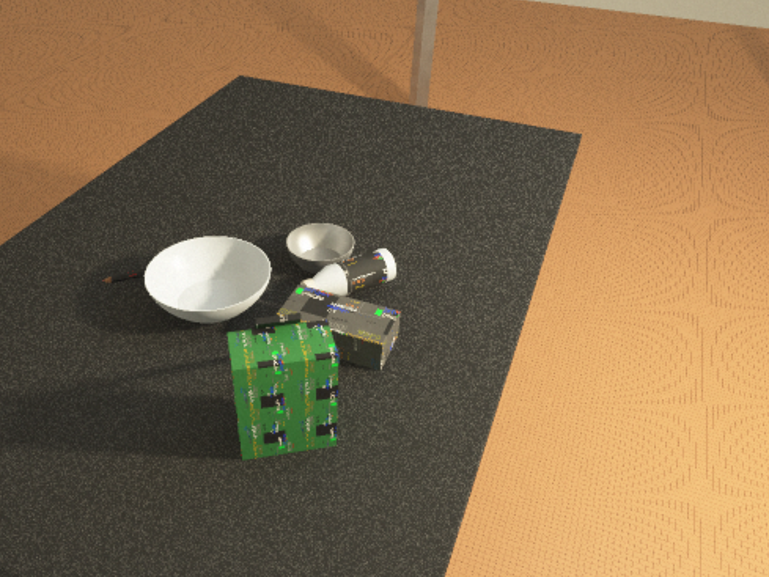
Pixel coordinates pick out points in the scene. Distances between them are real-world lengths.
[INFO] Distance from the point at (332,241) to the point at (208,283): 22.0 cm
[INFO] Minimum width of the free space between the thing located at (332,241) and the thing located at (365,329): 7.2 cm
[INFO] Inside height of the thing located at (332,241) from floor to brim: 3.6 cm
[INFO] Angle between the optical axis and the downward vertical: 52°
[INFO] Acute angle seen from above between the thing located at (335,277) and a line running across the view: 32°
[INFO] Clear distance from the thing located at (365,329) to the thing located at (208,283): 3.7 cm
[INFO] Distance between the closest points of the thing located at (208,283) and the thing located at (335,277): 4.8 cm
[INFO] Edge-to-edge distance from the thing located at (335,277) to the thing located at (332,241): 0.9 cm
